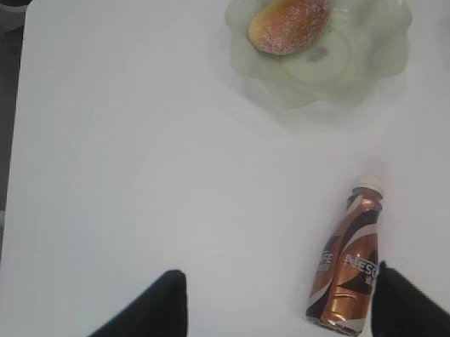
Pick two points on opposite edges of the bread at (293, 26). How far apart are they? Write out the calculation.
Physical size ≈ 9.1 cm
Edge pixels: (249, 26), (324, 26)
Size in pixels = 324 - 249 = 75 px
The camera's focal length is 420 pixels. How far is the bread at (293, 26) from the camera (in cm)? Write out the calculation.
Depth = focal length * physical size / size in pixels = 420 * 9.1 / 75 = 51.0 cm
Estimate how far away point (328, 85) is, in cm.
52.3
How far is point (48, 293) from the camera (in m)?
0.454
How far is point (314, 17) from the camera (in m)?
0.494
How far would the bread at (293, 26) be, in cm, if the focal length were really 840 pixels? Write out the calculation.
Depth = focal length * physical size / size in pixels = 840 * 9.1 / 75 = 101.9 cm
